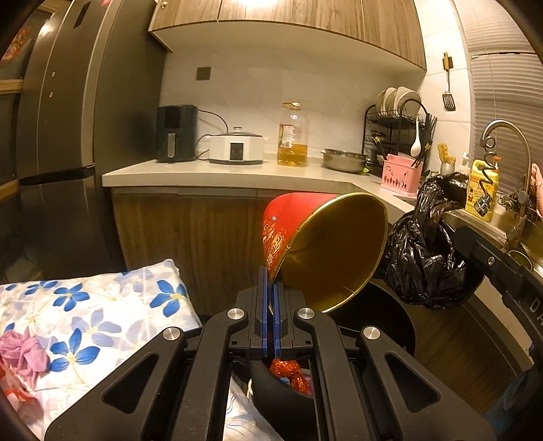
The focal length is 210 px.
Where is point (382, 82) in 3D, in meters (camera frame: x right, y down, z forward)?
(0.779, -0.964, 1.059)

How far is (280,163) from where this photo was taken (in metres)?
1.055

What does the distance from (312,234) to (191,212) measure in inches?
26.11

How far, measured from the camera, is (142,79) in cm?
74.9

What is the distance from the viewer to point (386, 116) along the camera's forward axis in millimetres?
936

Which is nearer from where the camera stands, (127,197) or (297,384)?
(297,384)

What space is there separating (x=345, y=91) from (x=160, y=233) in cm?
131.9

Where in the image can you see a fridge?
[68, 136]

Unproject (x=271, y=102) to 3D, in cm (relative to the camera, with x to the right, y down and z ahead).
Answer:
(0.7, -70.6, 110.3)

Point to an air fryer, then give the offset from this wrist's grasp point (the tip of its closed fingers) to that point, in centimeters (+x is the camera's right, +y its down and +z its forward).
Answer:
(176, 134), offset (-46.0, -46.6, 77.1)

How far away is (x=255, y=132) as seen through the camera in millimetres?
1157

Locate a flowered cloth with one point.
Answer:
(85, 305)

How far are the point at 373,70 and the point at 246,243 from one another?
1.389 meters

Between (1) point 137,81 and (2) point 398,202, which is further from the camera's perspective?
(1) point 137,81

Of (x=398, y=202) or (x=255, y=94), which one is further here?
(x=255, y=94)

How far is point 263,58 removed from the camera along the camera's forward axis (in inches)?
38.97

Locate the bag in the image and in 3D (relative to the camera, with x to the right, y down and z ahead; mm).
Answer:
(424,244), at (99, 15, 107)

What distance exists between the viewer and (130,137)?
80.4 cm

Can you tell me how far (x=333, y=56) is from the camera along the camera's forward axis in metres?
0.955

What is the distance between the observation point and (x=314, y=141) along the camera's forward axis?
1.205 m

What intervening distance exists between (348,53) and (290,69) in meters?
0.376
